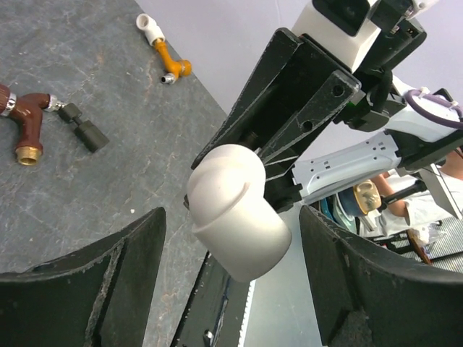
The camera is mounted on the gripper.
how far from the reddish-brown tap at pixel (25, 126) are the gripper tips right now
About 31.6 cm from the reddish-brown tap at pixel (25, 126).
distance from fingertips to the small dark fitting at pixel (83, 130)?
My estimate: 33.0 cm.
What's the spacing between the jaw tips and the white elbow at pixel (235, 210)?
About 4.0 cm.
